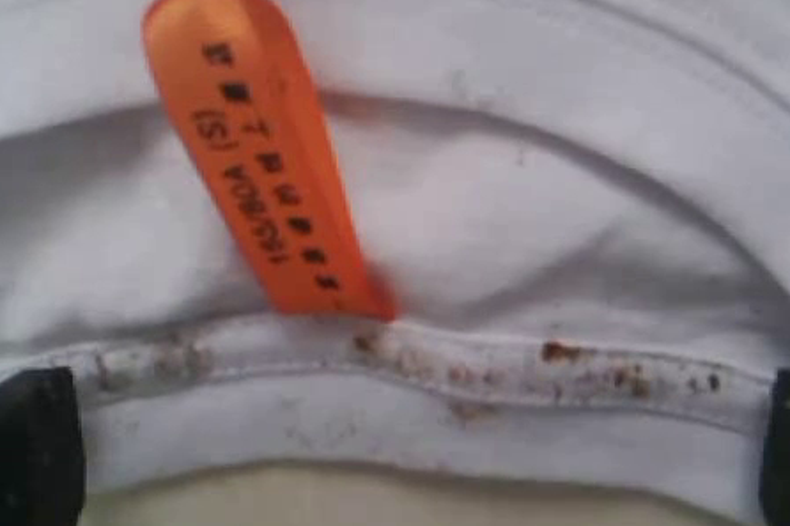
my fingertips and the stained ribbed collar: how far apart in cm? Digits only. 1.1
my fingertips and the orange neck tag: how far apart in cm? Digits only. 4.5
